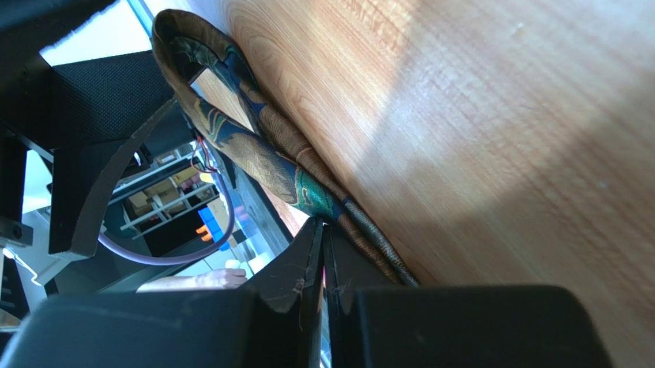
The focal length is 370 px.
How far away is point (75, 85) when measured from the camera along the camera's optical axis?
7.47 inches

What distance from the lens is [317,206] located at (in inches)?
5.19

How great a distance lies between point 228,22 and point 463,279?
5.24 inches

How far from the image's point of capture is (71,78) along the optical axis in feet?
0.627

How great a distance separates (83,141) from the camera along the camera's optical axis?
17.9 centimetres

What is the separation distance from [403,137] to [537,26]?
0.129ft

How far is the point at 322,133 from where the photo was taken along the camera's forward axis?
122 millimetres

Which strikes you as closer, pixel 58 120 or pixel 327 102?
pixel 327 102

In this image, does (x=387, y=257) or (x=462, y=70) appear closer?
(x=462, y=70)

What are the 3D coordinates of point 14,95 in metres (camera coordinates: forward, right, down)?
(0.161, -0.137, -0.039)

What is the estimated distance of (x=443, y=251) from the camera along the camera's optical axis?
8.9cm

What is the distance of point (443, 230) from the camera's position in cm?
8.4

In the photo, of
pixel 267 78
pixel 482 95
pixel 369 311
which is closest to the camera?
pixel 369 311

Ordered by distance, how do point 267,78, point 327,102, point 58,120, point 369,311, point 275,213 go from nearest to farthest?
point 369,311
point 327,102
point 267,78
point 58,120
point 275,213

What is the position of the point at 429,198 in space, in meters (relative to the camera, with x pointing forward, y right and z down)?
(0.083, 0.023, 0.003)

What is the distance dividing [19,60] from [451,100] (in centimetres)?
13.4

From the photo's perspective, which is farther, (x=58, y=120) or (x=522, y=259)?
(x=58, y=120)

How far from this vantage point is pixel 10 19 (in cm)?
11.0

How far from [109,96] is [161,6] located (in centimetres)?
15.0

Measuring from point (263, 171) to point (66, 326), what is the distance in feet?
0.364

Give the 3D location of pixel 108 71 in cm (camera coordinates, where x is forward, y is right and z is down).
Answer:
(19.3, -11.5, -5.9)

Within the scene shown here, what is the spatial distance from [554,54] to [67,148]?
0.667 feet

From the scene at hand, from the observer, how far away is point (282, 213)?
0.277 metres
